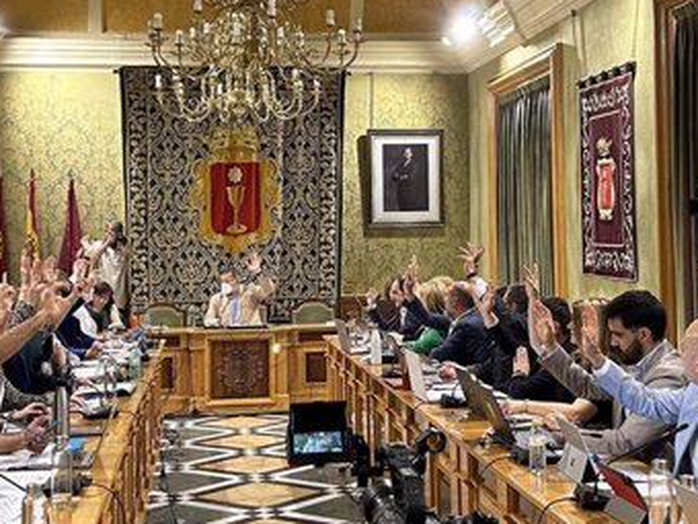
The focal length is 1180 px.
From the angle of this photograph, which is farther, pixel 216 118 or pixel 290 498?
pixel 216 118

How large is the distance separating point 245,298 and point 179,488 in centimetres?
403

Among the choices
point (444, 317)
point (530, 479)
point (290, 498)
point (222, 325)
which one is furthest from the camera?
point (222, 325)

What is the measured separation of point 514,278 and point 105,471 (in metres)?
7.03

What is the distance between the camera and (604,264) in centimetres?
834

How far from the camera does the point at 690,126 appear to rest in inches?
272

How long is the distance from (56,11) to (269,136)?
2520 millimetres

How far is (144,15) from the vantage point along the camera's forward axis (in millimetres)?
12613

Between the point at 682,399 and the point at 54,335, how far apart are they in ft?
14.6

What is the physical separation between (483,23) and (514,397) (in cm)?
590

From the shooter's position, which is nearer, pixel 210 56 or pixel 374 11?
pixel 210 56

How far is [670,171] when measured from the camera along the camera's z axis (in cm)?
721

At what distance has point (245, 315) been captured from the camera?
11903mm

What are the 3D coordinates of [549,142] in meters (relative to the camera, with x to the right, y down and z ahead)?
(1.66, -0.99, 9.71)

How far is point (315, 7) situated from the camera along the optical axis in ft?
41.8

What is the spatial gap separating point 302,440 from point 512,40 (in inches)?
188

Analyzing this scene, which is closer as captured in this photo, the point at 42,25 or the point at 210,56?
the point at 210,56

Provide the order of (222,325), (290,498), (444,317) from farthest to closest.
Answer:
(222,325) > (444,317) > (290,498)

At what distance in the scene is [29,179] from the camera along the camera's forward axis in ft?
40.5

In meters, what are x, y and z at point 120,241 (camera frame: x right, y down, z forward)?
(-2.28, -0.21, 12.03)

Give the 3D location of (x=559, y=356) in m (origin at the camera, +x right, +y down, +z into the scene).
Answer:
(0.79, 0.35, 4.40)

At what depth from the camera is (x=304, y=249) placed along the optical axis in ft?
41.7

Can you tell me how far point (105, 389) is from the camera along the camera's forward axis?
6304 mm
